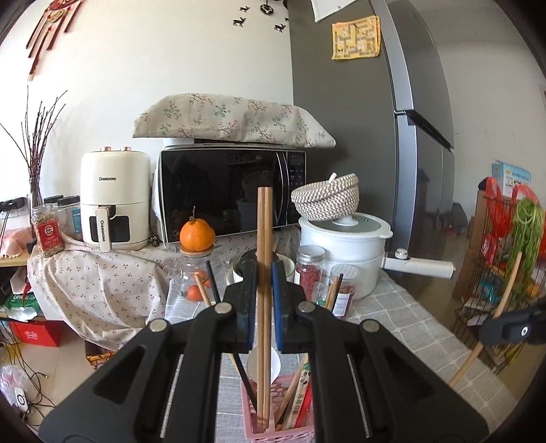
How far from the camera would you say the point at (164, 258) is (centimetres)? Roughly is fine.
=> 52 cm
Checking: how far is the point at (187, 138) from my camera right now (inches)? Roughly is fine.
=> 18 in
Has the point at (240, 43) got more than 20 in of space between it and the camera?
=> yes
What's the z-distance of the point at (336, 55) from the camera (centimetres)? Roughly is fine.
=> 62 cm
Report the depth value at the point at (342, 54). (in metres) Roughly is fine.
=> 0.60 m
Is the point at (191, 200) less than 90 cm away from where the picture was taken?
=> yes
